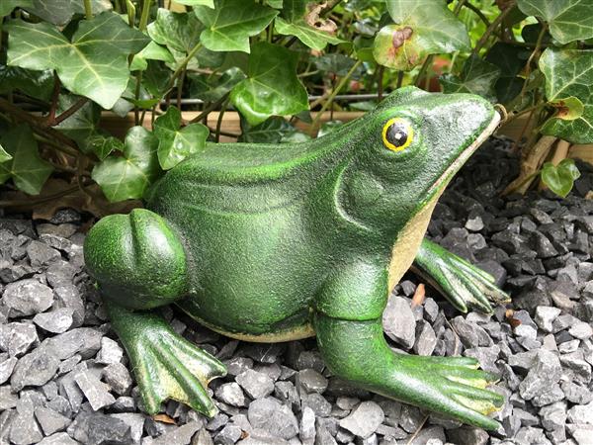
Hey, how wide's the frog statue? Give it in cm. 18.6 cm.
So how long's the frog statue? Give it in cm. 34.0 cm.
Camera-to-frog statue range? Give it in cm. 72.2 cm.
